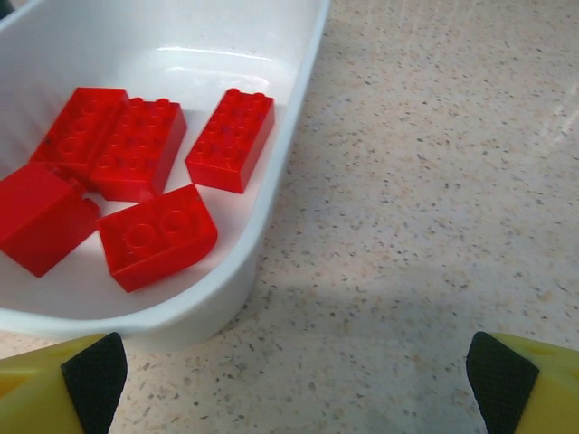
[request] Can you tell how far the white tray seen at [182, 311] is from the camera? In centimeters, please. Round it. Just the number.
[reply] 9
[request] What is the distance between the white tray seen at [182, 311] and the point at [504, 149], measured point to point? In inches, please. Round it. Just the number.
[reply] 9
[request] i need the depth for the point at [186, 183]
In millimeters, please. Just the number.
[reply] 202
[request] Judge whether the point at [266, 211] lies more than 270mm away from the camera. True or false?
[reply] false
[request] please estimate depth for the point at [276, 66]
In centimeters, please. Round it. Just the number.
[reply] 24
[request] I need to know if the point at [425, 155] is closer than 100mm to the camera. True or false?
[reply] false
